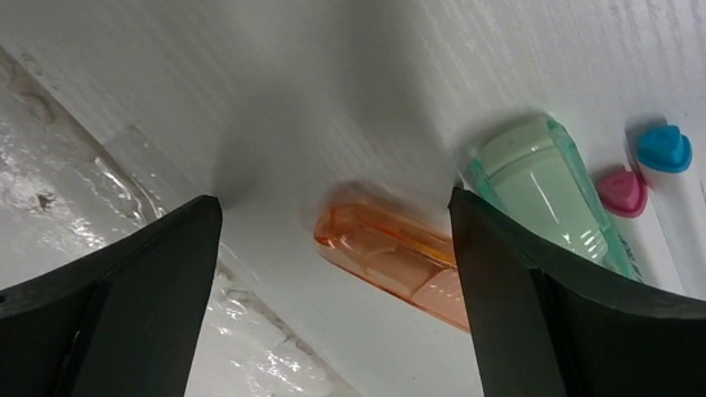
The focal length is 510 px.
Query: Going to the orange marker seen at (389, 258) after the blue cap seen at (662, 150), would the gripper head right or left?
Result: Left.
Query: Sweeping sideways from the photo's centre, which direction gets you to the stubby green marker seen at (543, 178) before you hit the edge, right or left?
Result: Right.
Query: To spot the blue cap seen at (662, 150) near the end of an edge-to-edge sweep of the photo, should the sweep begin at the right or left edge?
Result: Left.
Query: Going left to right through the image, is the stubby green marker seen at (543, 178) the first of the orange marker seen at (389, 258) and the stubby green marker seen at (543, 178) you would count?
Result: No.
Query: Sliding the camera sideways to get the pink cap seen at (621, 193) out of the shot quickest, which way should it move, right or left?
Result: Left.
